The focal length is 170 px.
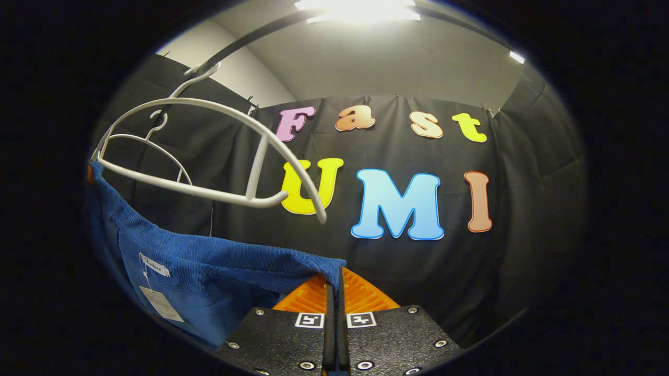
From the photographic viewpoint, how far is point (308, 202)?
2.308ft

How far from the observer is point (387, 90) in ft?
6.85

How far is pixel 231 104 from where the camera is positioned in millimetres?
947

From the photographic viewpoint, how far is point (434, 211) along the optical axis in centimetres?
53.3

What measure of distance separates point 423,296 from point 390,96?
1181 millimetres

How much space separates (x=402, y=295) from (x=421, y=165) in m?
0.57

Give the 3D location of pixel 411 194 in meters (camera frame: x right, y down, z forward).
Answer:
(0.281, 0.012, 0.580)

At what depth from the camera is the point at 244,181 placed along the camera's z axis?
2.856 feet

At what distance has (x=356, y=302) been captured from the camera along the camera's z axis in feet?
0.27

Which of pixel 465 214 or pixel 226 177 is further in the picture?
pixel 226 177

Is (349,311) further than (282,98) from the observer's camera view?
No

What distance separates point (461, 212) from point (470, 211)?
1.82 inches

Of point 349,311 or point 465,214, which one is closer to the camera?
point 349,311

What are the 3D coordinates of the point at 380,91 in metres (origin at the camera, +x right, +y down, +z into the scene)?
(0.720, -1.811, 2.161)

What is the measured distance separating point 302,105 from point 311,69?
1.65 metres

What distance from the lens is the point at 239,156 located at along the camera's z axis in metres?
0.93

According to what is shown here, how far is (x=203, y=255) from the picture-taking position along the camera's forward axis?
0.12 meters
